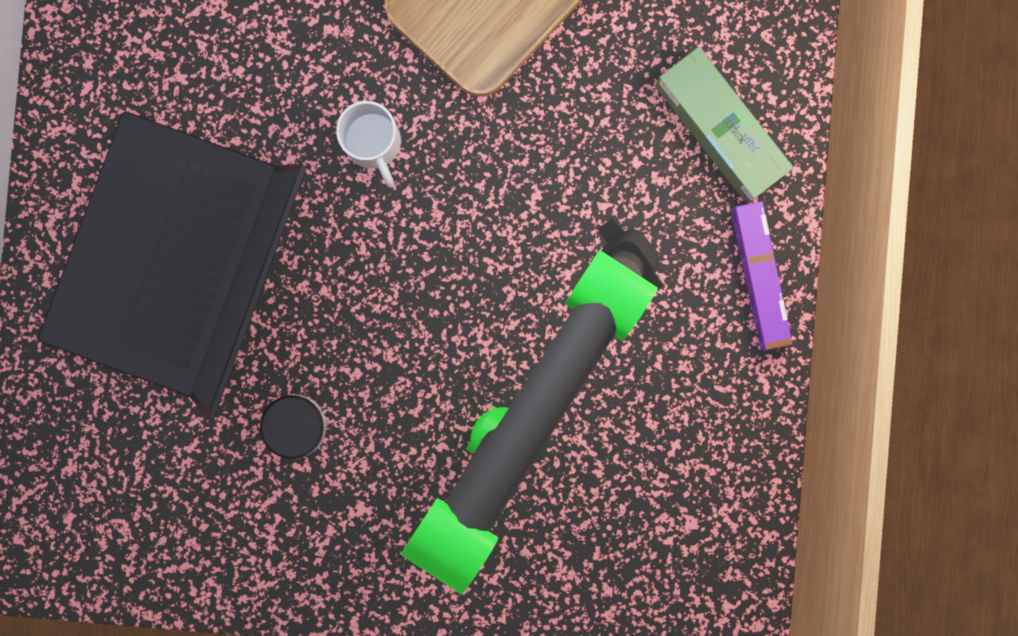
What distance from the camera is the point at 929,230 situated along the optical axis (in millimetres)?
2896

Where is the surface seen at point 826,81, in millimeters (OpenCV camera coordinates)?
(429, -319, 2155)

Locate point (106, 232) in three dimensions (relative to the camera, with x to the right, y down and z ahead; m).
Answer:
(-0.539, -0.115, 2.139)

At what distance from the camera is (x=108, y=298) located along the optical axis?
2136 millimetres

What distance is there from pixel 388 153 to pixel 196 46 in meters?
0.315

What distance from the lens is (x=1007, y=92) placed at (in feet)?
9.522

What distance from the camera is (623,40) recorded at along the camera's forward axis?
84.91 inches

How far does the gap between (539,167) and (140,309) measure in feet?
1.863

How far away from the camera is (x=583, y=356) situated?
62.44 inches

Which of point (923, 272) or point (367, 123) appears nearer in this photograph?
point (367, 123)

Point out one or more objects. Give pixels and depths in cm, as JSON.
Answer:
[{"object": "can", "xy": [293, 426], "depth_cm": 210.8}, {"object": "box", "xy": [723, 125], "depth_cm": 208.2}]

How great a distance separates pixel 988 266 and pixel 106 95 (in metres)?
1.606

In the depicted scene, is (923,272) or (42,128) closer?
(42,128)

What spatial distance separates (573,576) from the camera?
2.137 m

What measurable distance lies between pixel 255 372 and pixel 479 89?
1.592 feet

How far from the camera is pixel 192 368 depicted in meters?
2.134

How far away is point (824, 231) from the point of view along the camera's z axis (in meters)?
2.417
